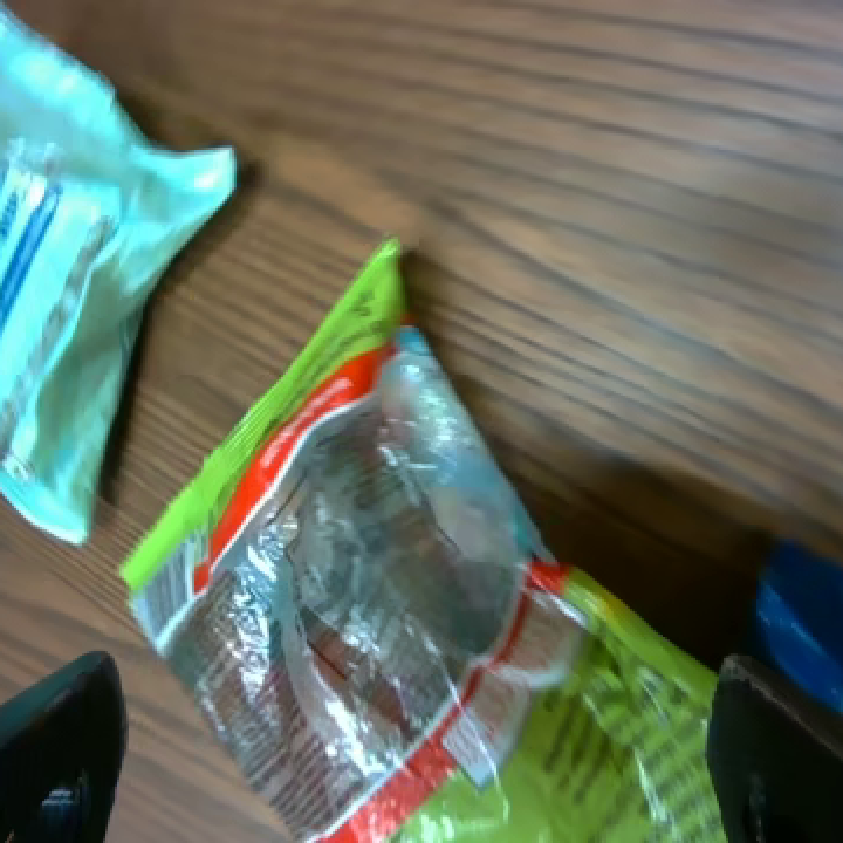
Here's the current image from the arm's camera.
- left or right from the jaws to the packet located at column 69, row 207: Left.
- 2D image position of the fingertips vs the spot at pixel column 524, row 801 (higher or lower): Higher.
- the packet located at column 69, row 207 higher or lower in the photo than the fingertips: Higher.
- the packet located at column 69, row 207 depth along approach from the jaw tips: 114 millimetres.
